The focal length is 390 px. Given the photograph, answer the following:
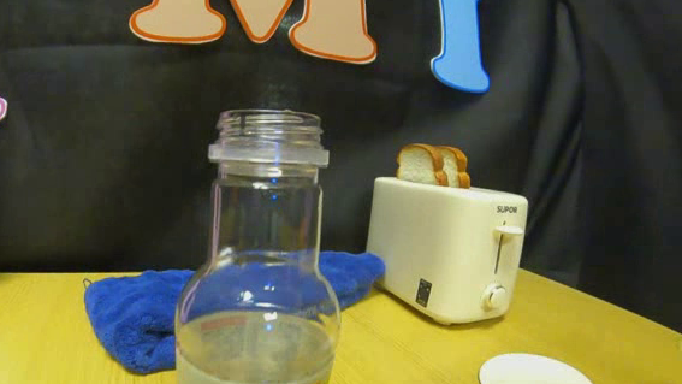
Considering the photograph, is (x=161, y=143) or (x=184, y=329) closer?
(x=184, y=329)

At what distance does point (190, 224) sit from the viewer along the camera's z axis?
441mm

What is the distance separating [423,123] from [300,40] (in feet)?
0.78

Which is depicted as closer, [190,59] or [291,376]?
[291,376]

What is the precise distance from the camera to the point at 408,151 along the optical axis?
1.584ft

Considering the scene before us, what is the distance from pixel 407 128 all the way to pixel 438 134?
0.07 metres

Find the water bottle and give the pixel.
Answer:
(256, 368)

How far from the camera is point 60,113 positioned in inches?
13.56

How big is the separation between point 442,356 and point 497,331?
10.4 centimetres

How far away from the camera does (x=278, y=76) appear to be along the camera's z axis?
0.47m

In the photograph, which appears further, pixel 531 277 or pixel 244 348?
pixel 531 277

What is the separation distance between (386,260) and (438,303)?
0.11 m

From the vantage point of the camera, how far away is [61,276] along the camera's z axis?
1.196 ft

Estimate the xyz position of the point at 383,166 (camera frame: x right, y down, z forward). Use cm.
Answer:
(6.4, -4.3, 57.1)

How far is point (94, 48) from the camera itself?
352mm

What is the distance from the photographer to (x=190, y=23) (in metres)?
0.40

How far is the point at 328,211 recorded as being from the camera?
54.1 cm

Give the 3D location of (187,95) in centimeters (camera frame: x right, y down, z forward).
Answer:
(-17.1, -13.4, 41.5)
